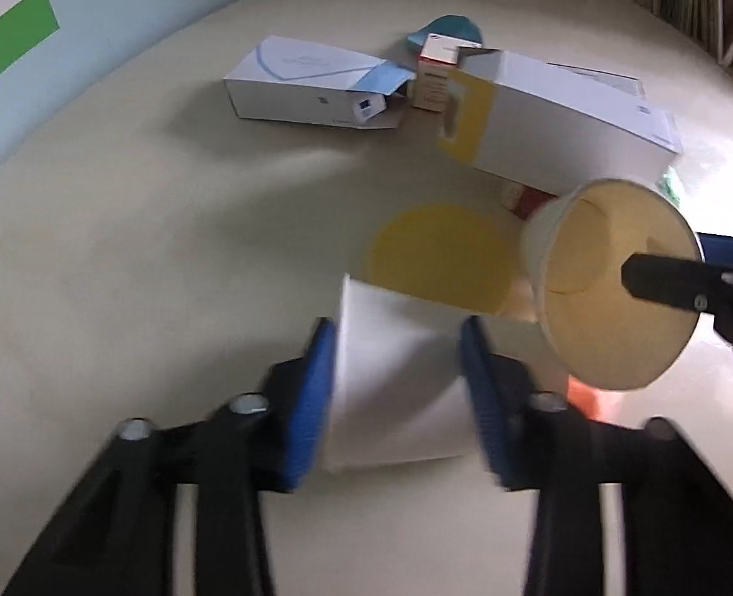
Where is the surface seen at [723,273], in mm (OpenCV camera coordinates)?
(106, -2, 80)

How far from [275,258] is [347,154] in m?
0.080

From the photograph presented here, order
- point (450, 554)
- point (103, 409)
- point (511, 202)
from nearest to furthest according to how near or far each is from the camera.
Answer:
point (450, 554) < point (103, 409) < point (511, 202)

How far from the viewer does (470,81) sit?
142 millimetres

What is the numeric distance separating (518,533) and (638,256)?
130 millimetres

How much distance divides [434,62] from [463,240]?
11.4cm

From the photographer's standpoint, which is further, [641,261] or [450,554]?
[450,554]

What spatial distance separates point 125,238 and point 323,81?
15.0 cm

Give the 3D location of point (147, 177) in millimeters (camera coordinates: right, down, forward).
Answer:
(-146, -73, 218)

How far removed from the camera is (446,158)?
224 mm

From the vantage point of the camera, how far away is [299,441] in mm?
78

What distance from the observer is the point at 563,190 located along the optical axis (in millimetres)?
163

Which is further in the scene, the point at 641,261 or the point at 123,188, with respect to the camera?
the point at 123,188

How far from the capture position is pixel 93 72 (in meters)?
0.256

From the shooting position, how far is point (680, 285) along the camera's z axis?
9.5 cm

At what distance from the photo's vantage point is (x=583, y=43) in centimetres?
29.9

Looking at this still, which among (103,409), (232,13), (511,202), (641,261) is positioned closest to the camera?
(641,261)

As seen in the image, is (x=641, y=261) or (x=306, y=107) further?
(x=306, y=107)

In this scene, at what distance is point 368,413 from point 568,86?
151 mm

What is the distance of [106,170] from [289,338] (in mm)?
186

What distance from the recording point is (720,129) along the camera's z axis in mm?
262

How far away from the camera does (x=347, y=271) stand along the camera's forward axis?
0.194 m

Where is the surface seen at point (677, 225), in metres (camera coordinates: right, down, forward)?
(0.122, -0.024, 0.116)
